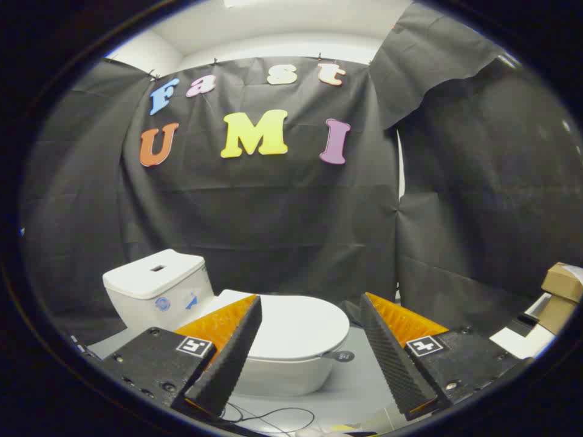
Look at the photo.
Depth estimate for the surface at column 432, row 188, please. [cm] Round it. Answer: 71 cm
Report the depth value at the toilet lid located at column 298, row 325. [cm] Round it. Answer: 49 cm
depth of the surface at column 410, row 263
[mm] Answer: 906 mm
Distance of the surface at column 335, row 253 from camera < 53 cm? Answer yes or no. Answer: No
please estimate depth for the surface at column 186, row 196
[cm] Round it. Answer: 109 cm
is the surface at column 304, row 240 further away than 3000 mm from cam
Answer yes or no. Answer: No
